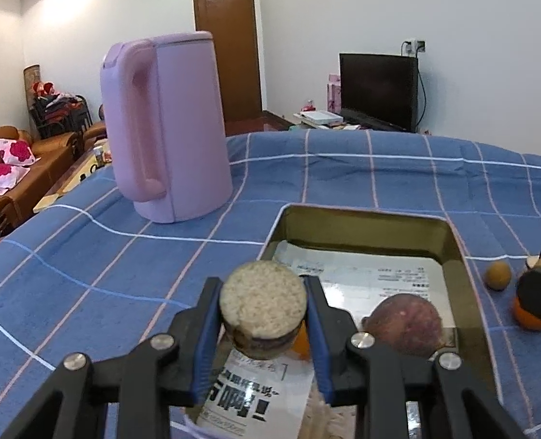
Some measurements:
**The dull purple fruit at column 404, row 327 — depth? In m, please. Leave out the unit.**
0.14

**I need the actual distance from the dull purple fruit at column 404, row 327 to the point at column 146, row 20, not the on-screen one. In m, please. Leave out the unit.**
4.41

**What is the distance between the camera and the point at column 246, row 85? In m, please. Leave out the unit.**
4.04

